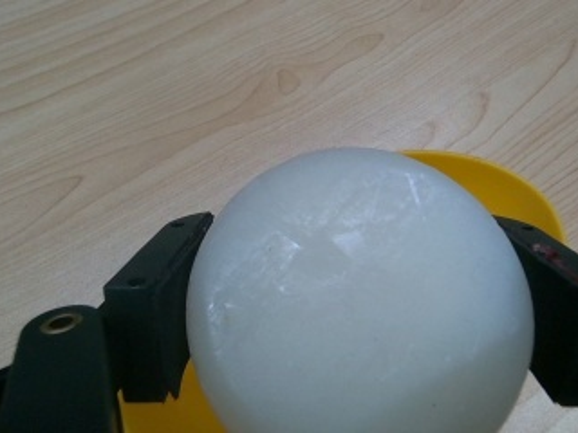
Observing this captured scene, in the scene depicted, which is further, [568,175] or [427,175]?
[568,175]

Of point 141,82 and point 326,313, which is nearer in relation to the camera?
point 326,313

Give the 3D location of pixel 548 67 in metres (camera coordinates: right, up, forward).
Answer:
(0.134, 0.077, 0.195)

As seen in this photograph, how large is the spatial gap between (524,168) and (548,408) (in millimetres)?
101

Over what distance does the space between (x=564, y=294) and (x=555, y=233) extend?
1.70 inches

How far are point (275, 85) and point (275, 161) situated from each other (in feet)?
0.138

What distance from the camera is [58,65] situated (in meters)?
0.199

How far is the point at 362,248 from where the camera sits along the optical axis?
0.230 ft

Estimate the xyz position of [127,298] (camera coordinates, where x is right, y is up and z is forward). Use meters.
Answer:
(-0.027, -0.014, 0.068)

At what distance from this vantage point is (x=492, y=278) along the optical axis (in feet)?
0.229

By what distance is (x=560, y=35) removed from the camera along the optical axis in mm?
203

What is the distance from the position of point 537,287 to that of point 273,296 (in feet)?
0.174

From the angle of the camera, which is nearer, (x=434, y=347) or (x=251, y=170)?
(x=434, y=347)

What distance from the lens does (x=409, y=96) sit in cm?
19.0

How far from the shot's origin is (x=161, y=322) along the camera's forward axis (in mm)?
70

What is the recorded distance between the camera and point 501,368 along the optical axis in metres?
0.066

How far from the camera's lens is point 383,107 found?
0.617ft

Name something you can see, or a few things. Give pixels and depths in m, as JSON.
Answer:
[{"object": "white ball", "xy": [358, 298], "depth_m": 0.067}, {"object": "yellow bowl", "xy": [501, 184], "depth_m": 0.115}]
